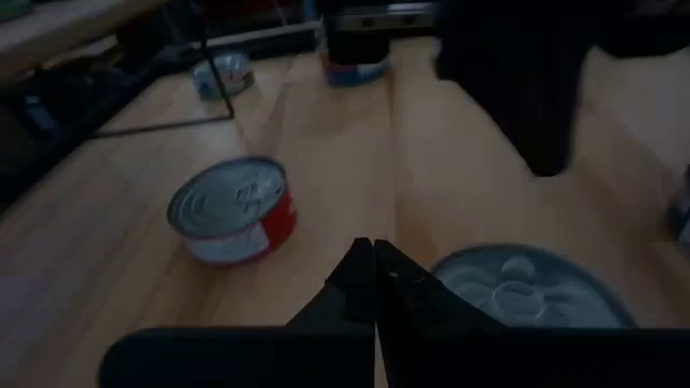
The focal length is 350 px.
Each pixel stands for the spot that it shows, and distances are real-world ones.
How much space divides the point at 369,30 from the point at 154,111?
0.411 metres

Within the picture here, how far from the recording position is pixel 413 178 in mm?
273

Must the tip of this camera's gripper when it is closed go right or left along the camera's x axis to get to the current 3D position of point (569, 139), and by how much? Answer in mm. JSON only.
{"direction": "right", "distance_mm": 77}

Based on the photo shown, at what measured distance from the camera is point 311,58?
1.750 ft

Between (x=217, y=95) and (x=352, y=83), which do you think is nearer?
(x=352, y=83)

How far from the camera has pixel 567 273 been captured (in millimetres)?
150

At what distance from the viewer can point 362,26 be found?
162mm

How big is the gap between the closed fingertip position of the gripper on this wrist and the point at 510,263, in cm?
8.5

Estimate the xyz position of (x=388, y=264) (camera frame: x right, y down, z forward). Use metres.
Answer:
(0.010, 0.016, 0.085)

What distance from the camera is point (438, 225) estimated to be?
231 millimetres

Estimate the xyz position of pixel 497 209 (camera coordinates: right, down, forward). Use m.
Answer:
(0.101, 0.008, 0.233)

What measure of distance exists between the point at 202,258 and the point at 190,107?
30.2cm

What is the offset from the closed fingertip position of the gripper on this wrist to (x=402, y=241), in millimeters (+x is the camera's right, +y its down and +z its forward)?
(26, 9, 116)

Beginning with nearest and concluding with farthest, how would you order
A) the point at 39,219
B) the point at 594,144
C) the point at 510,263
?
1. the point at 510,263
2. the point at 594,144
3. the point at 39,219

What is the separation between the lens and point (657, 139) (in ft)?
0.855

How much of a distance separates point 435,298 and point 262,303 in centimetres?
15.9

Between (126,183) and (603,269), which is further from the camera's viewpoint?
(126,183)

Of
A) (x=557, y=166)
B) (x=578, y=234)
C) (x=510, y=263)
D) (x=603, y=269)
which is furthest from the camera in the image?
(x=578, y=234)

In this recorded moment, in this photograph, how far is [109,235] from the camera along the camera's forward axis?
28.1cm

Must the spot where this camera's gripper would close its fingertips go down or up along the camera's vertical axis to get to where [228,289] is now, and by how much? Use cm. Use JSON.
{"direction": "down", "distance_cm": 3.8}

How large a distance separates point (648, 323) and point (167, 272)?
276 millimetres

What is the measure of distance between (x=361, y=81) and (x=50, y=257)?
1.136 ft

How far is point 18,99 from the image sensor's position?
41.5cm

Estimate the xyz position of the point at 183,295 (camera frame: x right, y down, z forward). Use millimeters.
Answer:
(-104, 62, 221)

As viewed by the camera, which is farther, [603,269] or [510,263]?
[603,269]

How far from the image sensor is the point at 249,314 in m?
0.202

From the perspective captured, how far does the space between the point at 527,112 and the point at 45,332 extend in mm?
295
